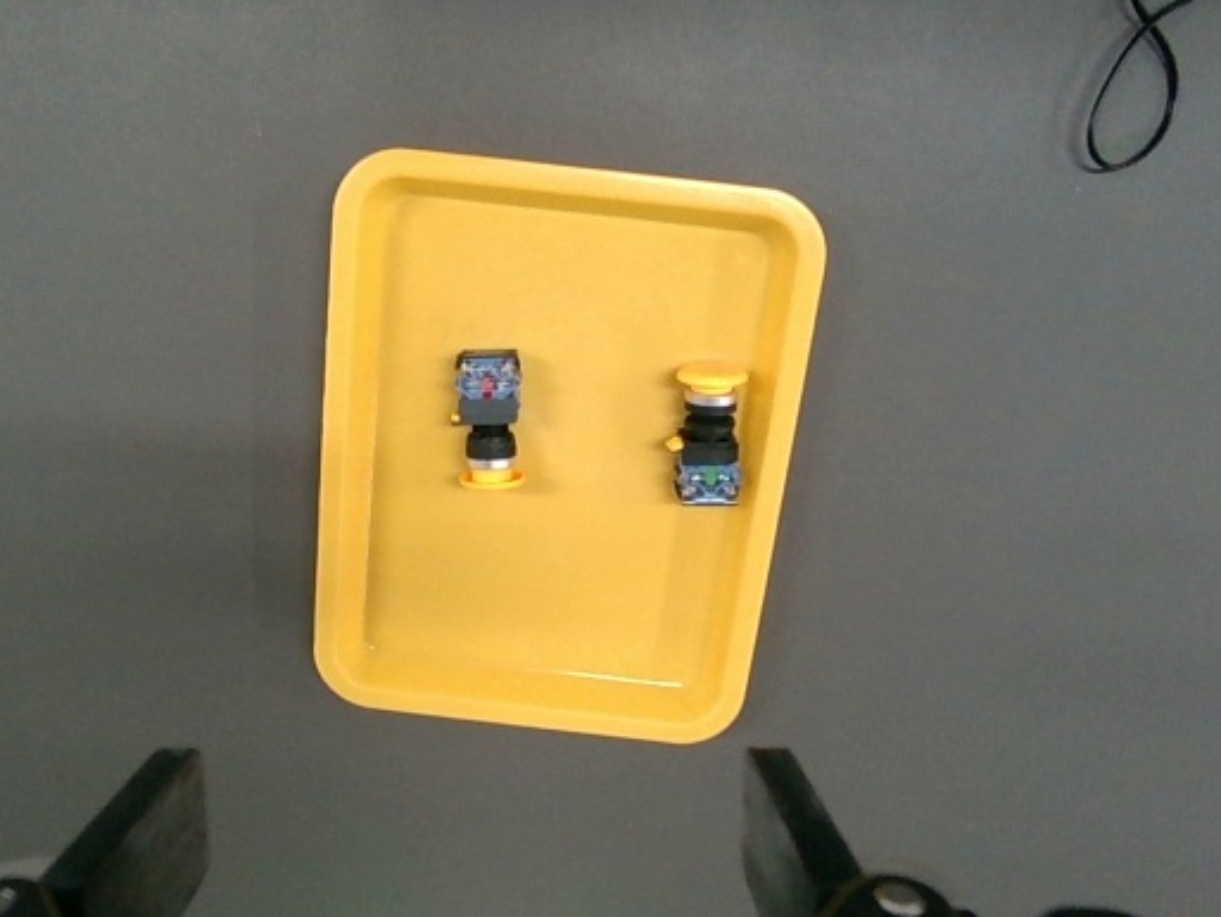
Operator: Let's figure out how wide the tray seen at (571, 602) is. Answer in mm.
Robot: 262 mm
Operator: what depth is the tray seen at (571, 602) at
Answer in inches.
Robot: 23 in
